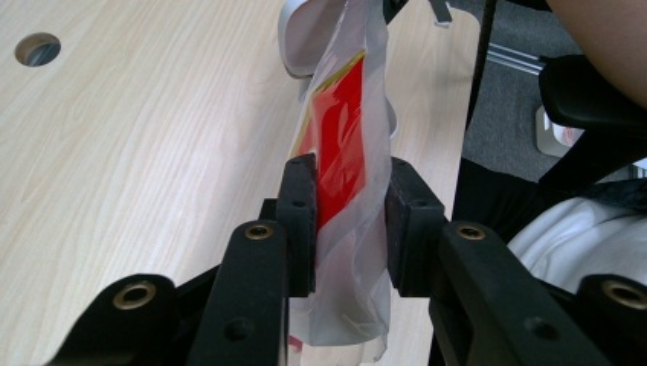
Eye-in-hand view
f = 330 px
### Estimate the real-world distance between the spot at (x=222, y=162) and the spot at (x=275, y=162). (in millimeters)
Straight line: 58 mm.

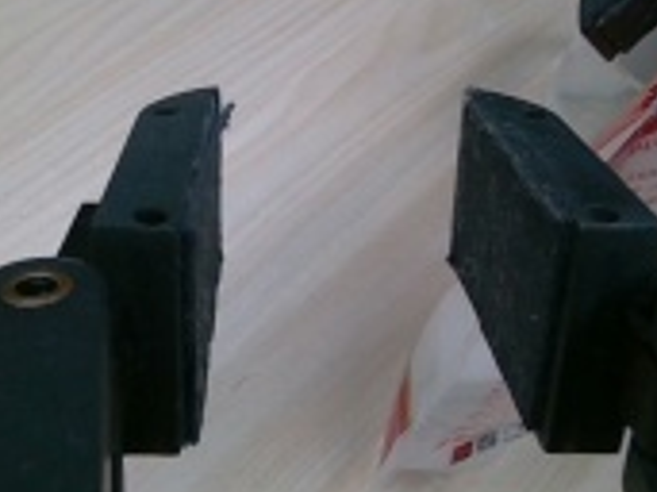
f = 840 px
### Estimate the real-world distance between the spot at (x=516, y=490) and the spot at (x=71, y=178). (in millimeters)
Straight line: 207 mm.

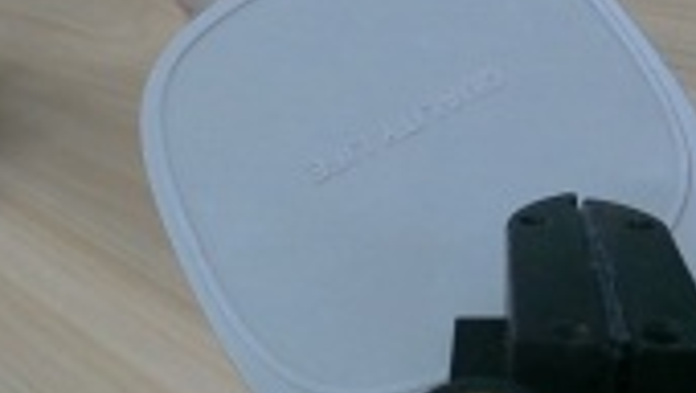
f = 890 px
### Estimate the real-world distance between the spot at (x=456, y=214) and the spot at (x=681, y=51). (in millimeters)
Straight line: 239 mm.

